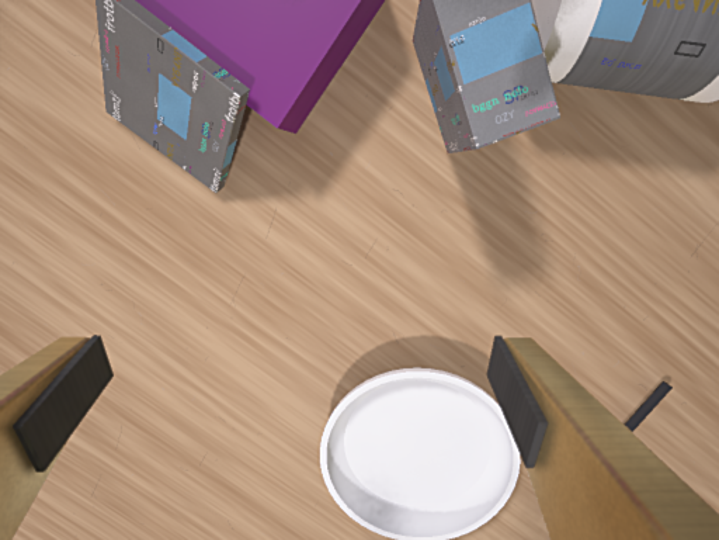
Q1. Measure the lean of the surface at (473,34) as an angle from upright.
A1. around 90 degrees

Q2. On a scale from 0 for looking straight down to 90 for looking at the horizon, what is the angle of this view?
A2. around 15 degrees

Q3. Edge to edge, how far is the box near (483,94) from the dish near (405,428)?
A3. around 124 millimetres

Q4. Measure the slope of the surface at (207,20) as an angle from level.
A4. around 0 degrees

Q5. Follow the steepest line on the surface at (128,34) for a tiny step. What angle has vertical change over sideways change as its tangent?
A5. around 40 degrees

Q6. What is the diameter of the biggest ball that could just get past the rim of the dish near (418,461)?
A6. around 116 millimetres

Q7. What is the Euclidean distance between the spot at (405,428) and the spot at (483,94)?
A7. around 208 millimetres

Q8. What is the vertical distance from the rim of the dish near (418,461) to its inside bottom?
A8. around 15 millimetres

